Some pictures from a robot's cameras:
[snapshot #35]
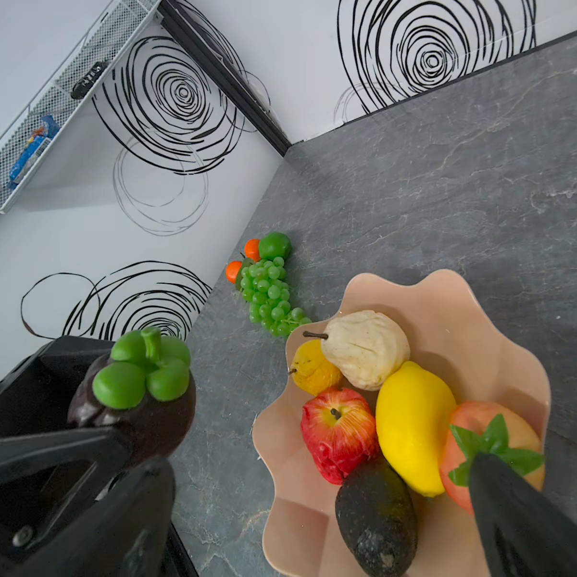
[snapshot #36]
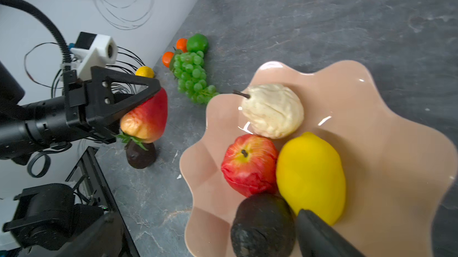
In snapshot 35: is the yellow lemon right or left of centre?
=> right
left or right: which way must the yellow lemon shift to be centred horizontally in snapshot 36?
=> left
